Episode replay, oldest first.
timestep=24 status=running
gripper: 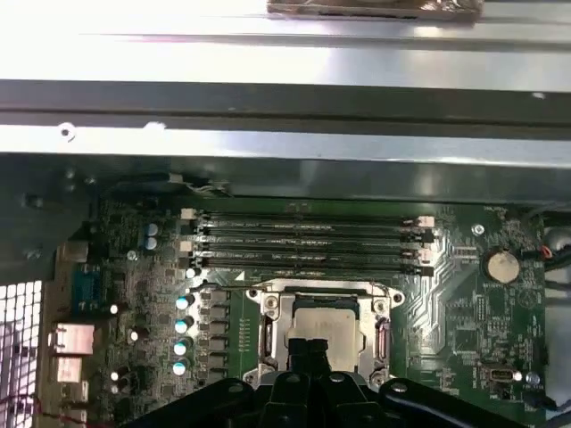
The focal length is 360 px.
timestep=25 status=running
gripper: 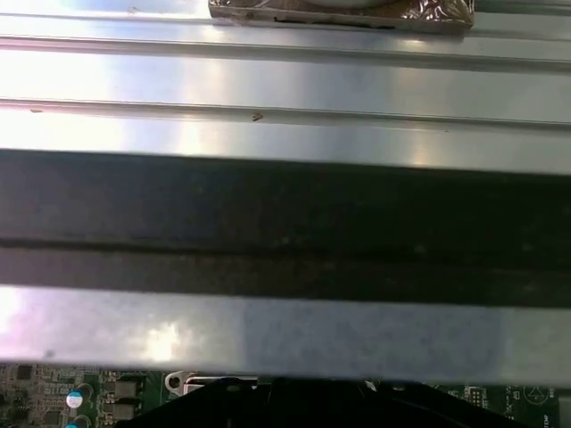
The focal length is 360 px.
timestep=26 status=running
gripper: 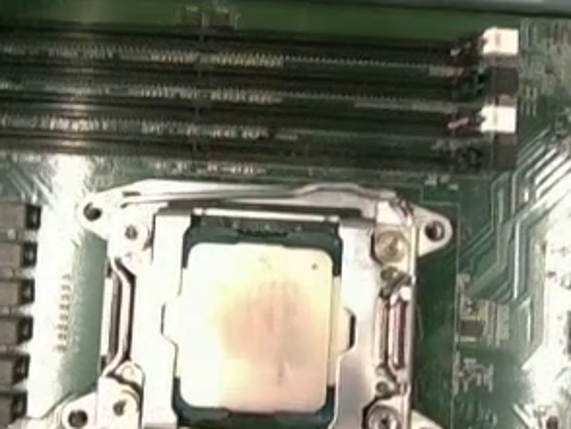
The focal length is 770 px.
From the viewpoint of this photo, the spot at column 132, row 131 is 213 millimeters away.
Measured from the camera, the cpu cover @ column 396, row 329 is 207 millimeters away.
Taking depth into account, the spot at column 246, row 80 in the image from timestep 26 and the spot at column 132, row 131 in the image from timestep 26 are 34 millimeters apart.
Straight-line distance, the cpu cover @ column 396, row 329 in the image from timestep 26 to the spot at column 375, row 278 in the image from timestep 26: 14 millimeters.
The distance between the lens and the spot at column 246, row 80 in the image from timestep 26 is 212 millimeters.
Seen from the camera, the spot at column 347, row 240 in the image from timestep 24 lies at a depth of 232 millimeters.
